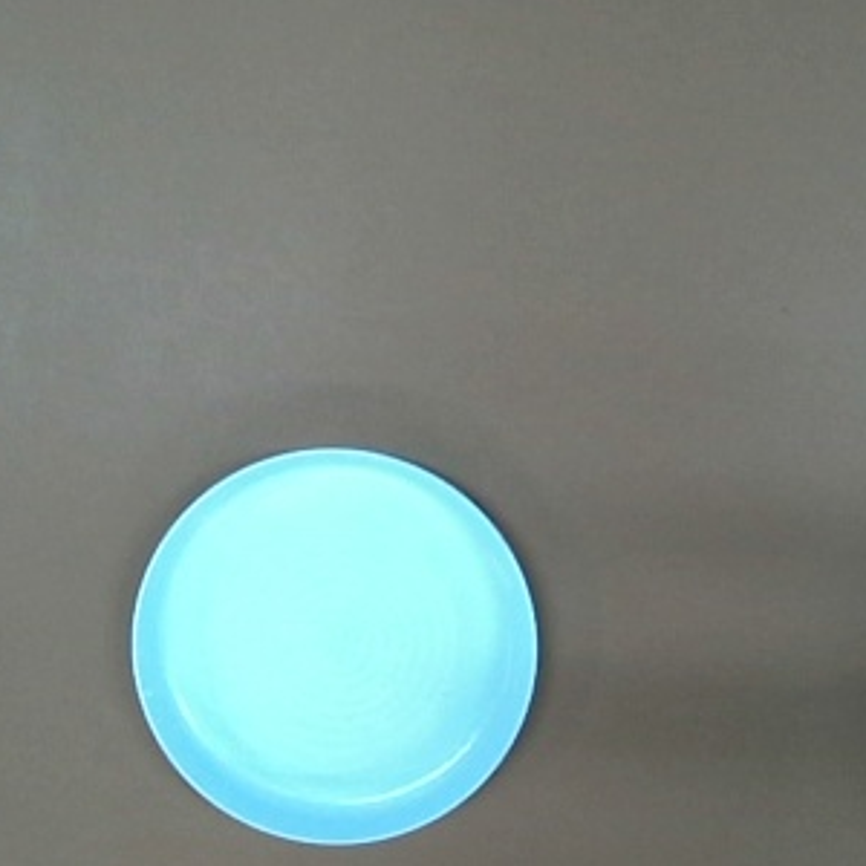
Can you estimate how wide the blue plate actually is, in mm? A rough figure will do.
Answer:
185 millimetres wide.
Please tell me the depth of the blue plate as seen from the camera. Measure in mm. A rough figure will do.
Answer:
530 millimetres.
